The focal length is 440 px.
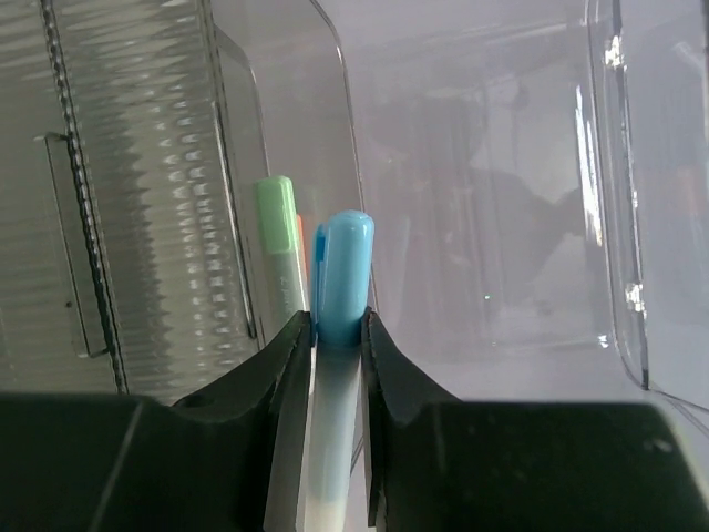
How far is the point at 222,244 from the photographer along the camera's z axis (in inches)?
5.18

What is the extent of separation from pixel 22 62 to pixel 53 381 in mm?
103

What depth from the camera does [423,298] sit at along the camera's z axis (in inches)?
15.88

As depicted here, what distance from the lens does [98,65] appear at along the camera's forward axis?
0.131 metres

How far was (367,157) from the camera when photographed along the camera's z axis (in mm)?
389

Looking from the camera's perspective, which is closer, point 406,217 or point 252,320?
point 252,320

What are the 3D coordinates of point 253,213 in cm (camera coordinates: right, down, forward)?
(-6.2, -3.6, 26.3)

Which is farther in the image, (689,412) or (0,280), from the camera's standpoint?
(689,412)

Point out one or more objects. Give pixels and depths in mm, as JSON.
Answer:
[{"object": "short blue marker", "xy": [345, 272], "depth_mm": 132}, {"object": "mint-green marker", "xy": [278, 222], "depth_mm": 263}, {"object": "orange marker", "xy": [301, 239], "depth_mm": 288}]

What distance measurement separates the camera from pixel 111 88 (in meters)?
0.131

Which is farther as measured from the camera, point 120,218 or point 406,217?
point 406,217

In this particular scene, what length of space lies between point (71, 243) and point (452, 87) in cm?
33.5

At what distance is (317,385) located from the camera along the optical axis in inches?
5.23

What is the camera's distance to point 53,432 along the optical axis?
1.28 inches

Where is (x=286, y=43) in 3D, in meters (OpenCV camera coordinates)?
(-0.044, -0.148, 0.278)

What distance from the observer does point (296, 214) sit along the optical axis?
0.988ft

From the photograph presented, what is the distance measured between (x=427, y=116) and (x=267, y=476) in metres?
0.373

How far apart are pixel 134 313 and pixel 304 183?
0.587 ft
